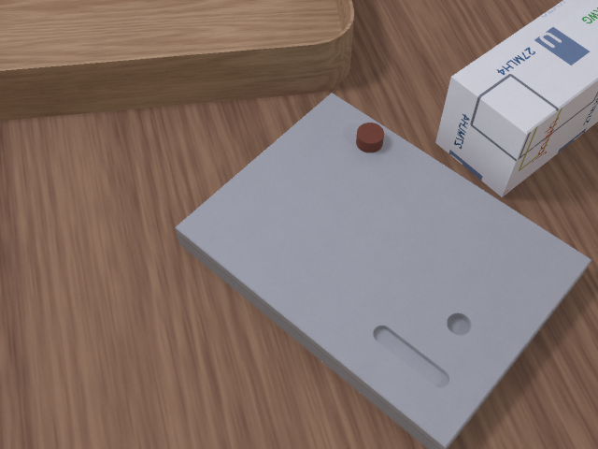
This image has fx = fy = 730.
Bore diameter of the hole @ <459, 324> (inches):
0.4
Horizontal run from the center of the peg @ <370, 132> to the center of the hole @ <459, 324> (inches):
4.0
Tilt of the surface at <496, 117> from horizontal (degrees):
89
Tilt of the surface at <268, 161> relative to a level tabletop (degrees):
0
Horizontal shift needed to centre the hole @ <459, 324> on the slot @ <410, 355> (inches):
1.0
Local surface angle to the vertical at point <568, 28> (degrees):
90
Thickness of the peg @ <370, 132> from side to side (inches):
0.5
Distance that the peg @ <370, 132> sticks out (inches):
0.3
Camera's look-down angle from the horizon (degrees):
57
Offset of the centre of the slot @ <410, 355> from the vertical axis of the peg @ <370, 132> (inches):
4.3
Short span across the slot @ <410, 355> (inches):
0.3
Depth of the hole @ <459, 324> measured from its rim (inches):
0.2
